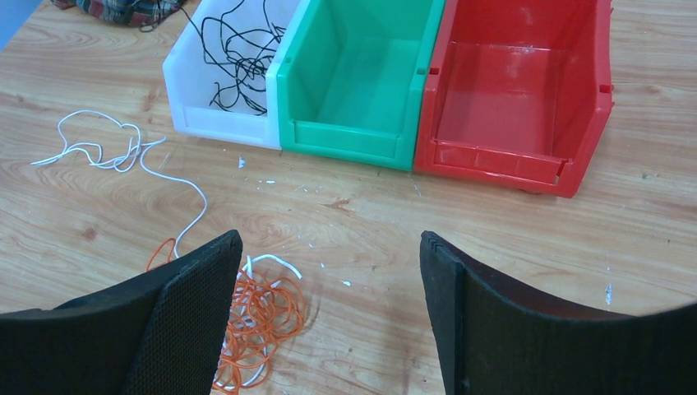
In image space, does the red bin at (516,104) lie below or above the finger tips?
above
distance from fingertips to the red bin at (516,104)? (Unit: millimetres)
263
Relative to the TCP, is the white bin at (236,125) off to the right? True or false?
false
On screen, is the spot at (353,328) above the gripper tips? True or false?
false
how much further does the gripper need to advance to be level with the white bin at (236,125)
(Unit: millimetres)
182
